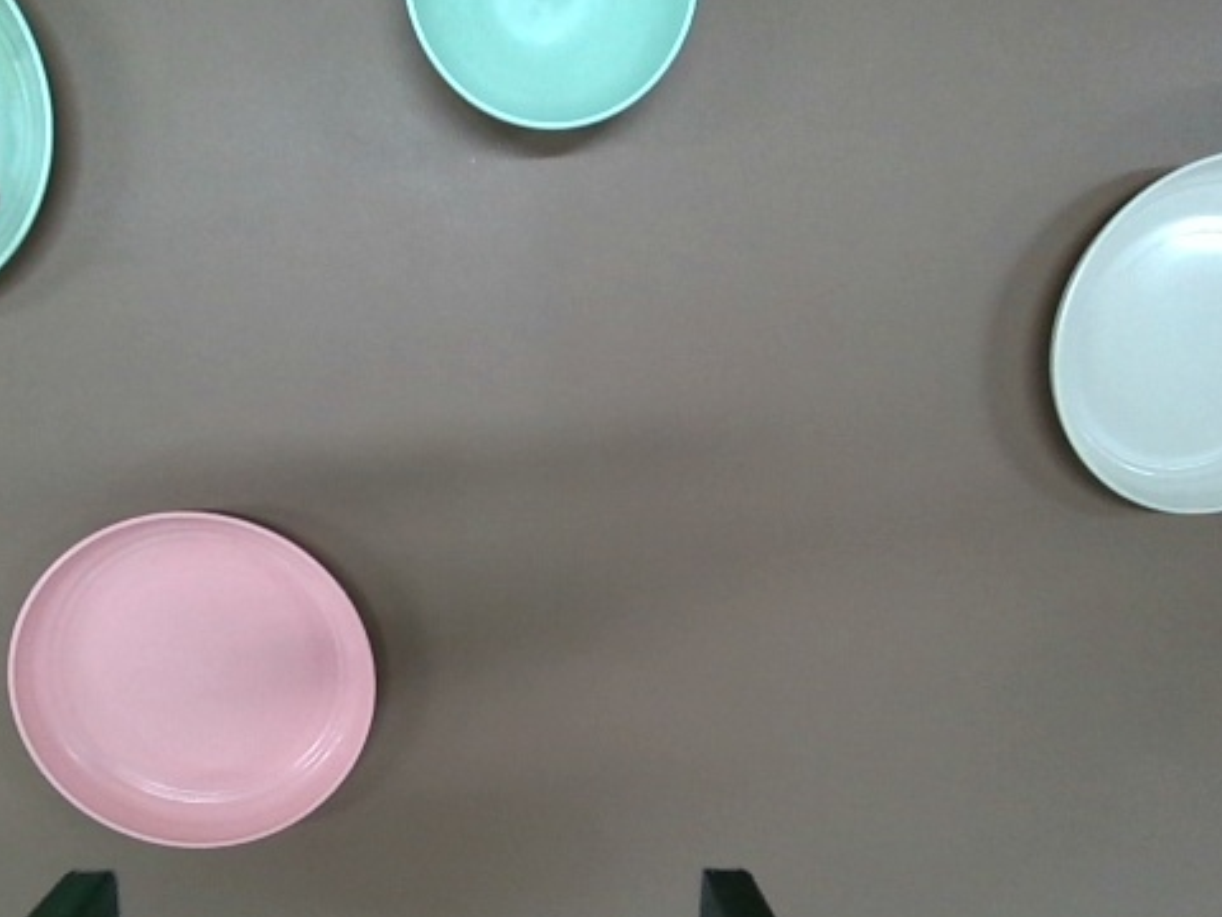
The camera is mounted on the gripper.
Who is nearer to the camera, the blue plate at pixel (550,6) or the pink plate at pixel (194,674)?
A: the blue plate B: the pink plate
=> A
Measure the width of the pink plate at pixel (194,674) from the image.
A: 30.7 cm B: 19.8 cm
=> B
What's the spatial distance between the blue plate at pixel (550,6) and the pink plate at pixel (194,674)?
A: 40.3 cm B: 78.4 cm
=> A
